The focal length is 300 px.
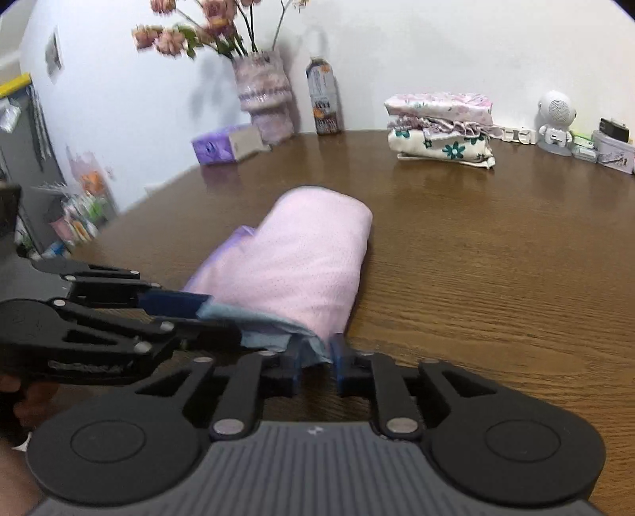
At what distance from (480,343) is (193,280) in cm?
25.0

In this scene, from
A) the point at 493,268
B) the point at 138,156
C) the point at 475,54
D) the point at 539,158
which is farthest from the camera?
the point at 138,156

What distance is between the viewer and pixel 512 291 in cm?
19.2

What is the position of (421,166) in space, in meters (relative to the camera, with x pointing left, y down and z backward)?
(-0.160, -0.157, -0.417)

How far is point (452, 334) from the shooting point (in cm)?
17.7

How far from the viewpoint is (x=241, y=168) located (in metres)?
0.566

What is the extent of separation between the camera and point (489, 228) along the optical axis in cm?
26.2

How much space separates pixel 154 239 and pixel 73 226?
6.144ft

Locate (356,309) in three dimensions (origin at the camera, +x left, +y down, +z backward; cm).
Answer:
(-2.8, 3.0, -21.1)

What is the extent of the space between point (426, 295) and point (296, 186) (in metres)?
0.279

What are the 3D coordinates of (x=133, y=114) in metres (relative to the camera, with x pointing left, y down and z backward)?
(0.818, -0.689, -1.006)

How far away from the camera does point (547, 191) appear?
30.5 centimetres

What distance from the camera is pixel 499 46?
1.323 ft

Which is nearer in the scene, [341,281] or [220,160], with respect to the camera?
[341,281]

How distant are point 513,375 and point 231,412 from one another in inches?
6.37

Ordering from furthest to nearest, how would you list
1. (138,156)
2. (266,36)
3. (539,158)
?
(138,156) → (266,36) → (539,158)

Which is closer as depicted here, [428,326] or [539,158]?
[428,326]

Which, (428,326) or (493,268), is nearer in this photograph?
(428,326)

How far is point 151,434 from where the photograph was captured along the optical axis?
1.91 inches

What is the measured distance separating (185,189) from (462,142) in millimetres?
507

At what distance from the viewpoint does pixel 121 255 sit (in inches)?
14.41

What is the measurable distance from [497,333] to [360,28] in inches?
27.31

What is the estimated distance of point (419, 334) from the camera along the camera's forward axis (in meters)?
0.184
